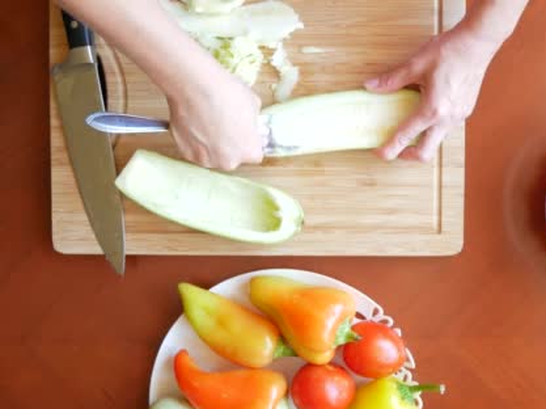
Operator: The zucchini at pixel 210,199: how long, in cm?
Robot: ~17.4 cm
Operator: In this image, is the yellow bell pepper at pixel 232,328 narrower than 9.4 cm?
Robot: yes
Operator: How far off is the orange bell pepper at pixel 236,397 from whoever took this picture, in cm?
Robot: ~90.9 cm
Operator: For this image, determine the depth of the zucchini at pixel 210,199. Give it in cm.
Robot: ~92.4 cm
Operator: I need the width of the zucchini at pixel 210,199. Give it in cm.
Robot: ~5.5 cm
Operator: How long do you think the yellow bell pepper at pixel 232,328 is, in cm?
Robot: ~12.0 cm
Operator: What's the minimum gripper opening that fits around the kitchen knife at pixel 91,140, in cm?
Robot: ~3.7 cm
